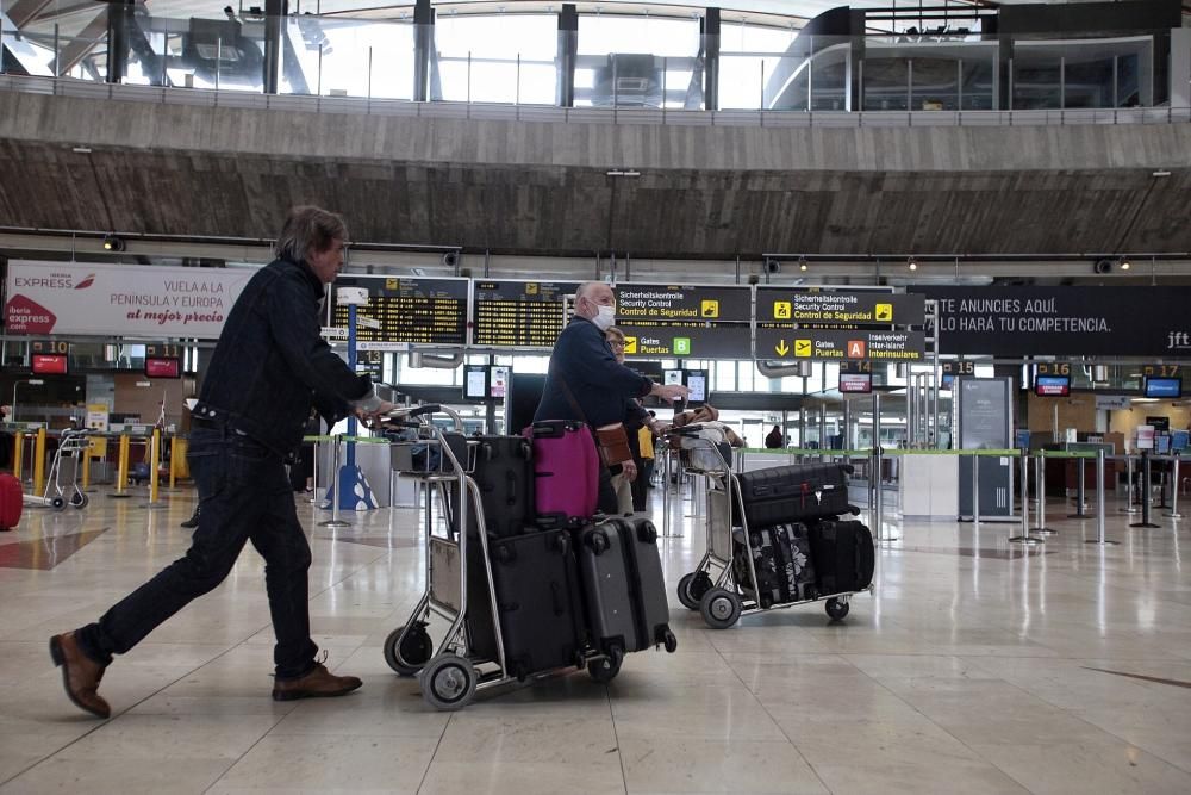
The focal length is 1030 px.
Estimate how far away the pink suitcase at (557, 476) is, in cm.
376.8
